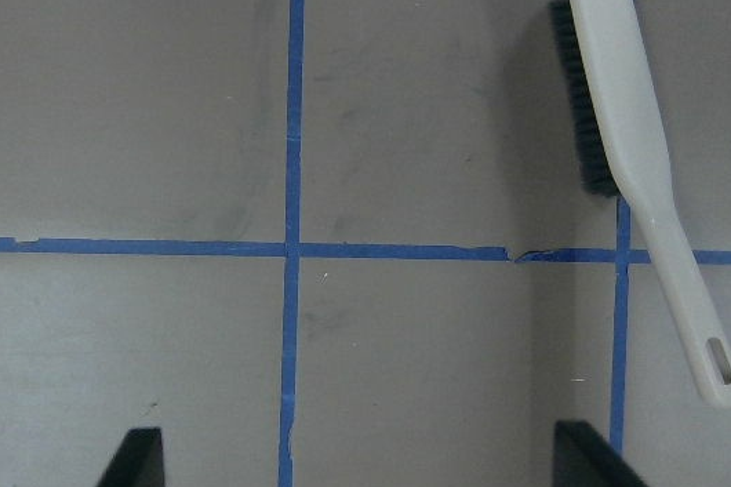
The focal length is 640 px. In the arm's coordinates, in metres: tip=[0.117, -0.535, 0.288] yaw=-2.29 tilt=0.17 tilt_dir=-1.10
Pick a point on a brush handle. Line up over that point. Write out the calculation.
Brush handle: pixel (708, 351)
Going straight down, the gripper lands at: (304, 313)
Gap right in the picture ≈ 0.233 m
Gap up in the picture ≈ -0.019 m
Picture right, in the arm's axes = (cos(yaw), sin(yaw)) = (cos(-2.29), sin(-2.29)) = (-0.659, -0.752)
Picture up, in the arm's axes = (-sin(yaw), cos(yaw)) = (0.752, -0.659)
Move = gap right * picture right + gap up * picture up = 0.233 * (-0.659, -0.752) + (-0.019) * (0.752, -0.659) = (-0.168, -0.163) m
Target = tip + move = (0.117, -0.535) + (-0.168, -0.163) = (-0.051, -0.698) m
Length of the move = sqrt((-0.168)^2 + (-0.163)^2) = 0.234 m
Lined up to begin with (within 0.02 m)? 0.234 >= 0.02, so no
